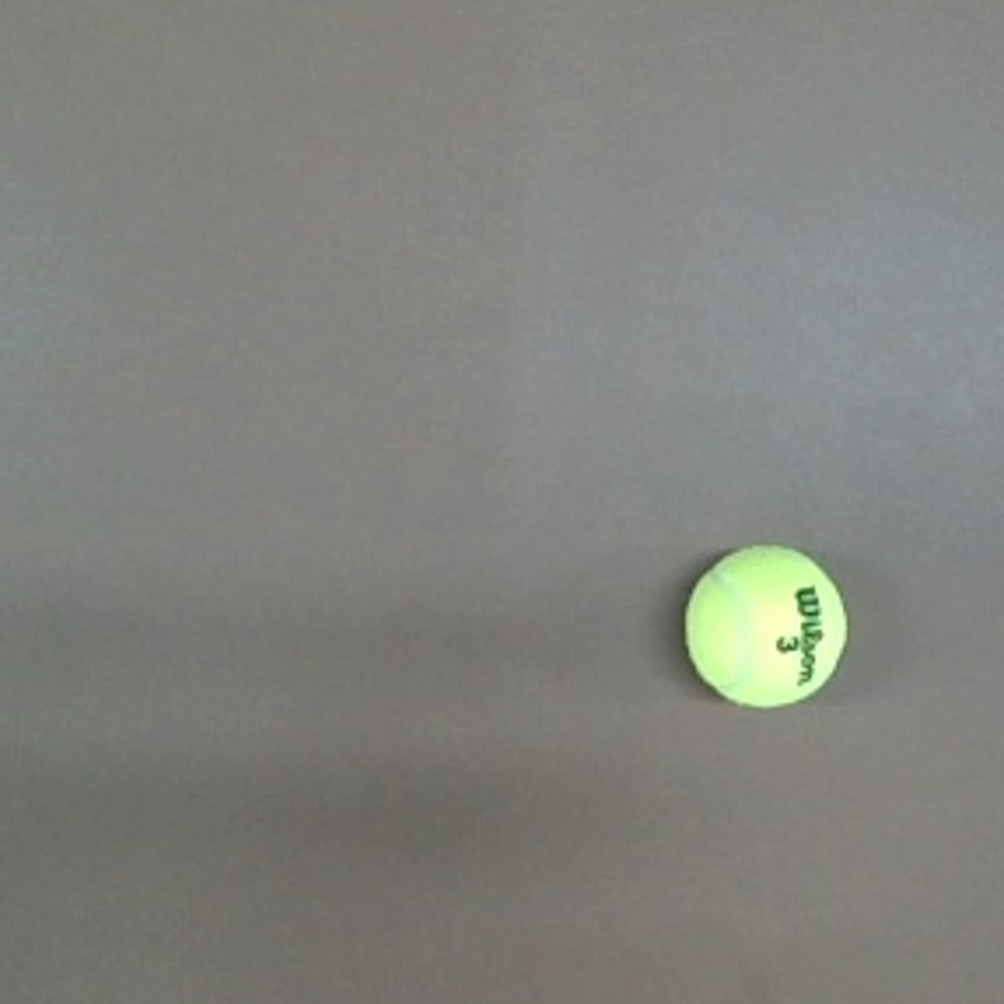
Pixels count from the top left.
Find the true width of the yellow-green tennis ball @ (x=764, y=624). Tell me briefly.
6.5 centimetres or so.
Compute the depth of the yellow-green tennis ball @ (x=764, y=624) in camera coordinates. Answer in a sentence.
It's roughly 54.8 centimetres from the lens.
